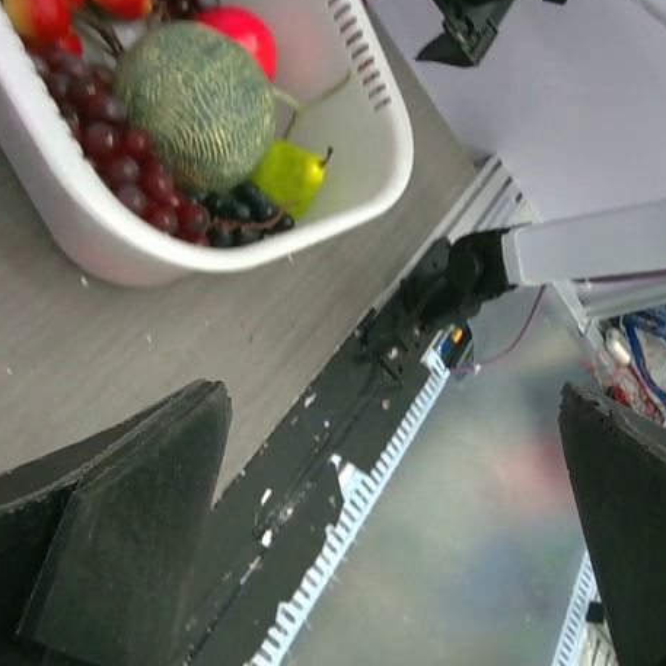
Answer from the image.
Input: Would moving the gripper left in the camera's view bring it closer to the netted melon?
A. yes
B. no
Output: A
Input: From the camera's view, which way should the gripper move to reach the netted melon: right or left?
A. left
B. right
Output: A
